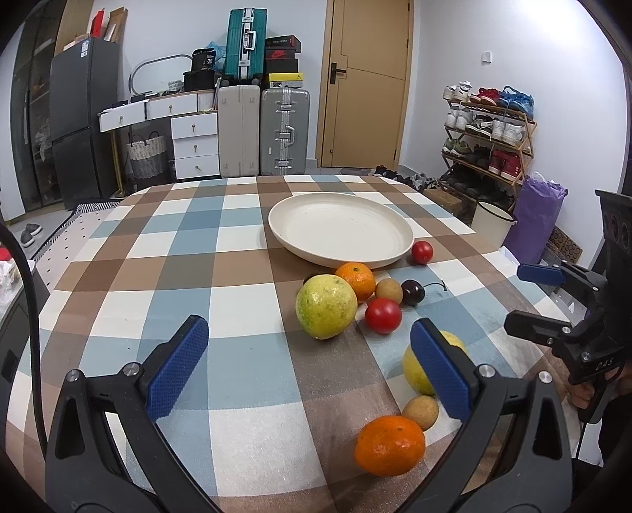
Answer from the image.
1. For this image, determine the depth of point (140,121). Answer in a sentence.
Its depth is about 4.0 ft.
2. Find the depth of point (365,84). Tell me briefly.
6.1 ft from the camera.
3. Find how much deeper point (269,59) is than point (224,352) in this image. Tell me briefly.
3.9 ft behind.
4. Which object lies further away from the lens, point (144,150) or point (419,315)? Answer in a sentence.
Point (144,150) sits farther back.
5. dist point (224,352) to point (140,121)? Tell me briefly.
Somewhere around 5.8 ft.
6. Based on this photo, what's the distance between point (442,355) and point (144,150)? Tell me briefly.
Around 6.2 ft, point to point.
